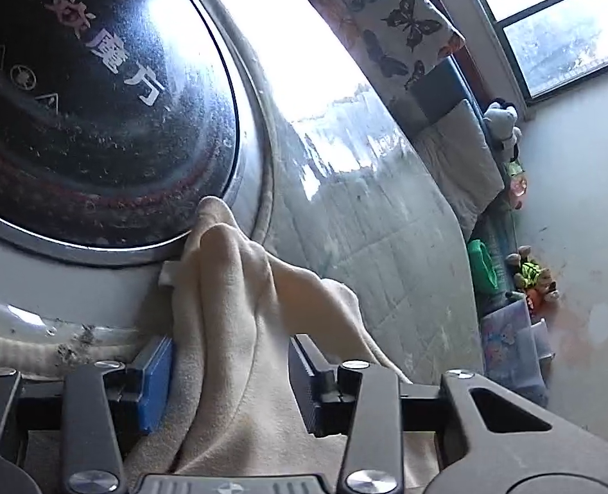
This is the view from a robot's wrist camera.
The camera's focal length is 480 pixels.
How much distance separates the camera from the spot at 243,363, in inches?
Roughly 6.0 in.
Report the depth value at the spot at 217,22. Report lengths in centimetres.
Maybe 29.7 cm.
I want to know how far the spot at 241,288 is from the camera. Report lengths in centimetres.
Roughly 16.5 cm from the viewpoint.
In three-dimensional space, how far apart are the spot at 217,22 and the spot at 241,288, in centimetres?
Approximately 21.7 cm.
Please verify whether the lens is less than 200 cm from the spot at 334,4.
yes
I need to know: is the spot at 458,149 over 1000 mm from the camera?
yes
